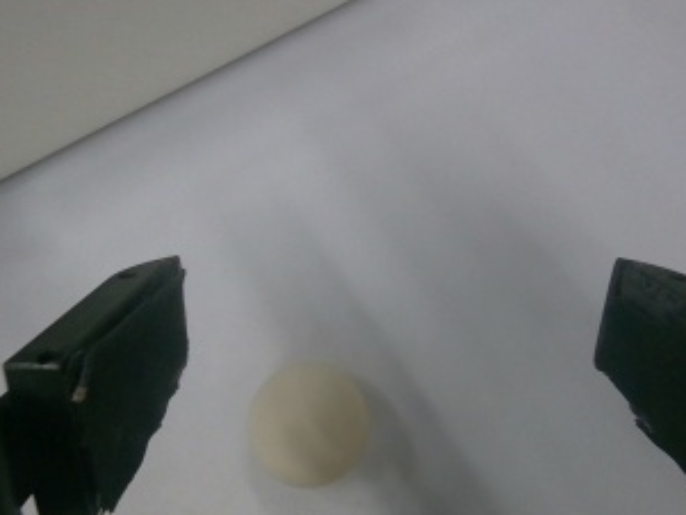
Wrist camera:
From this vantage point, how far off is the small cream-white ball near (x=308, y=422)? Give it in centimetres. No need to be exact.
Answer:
15 centimetres
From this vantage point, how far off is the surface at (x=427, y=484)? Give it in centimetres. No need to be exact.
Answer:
18 centimetres
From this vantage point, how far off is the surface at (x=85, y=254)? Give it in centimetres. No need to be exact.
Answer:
21 centimetres
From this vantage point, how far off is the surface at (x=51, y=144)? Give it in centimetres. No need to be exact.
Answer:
22 centimetres
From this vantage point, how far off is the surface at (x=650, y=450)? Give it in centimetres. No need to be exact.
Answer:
18 centimetres
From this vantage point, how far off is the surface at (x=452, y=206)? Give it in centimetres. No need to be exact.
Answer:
22 centimetres
